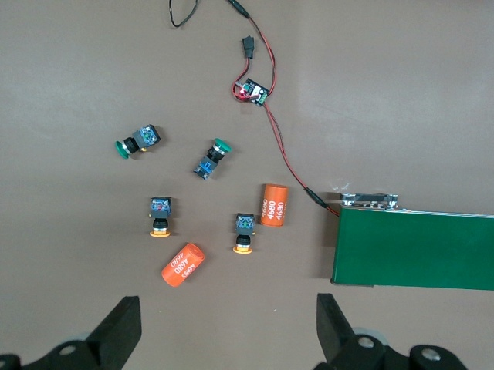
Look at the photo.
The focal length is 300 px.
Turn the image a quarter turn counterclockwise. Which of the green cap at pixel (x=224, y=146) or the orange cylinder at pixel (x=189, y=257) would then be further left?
the green cap
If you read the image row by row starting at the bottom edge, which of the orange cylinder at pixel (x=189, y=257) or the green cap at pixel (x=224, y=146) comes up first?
the orange cylinder
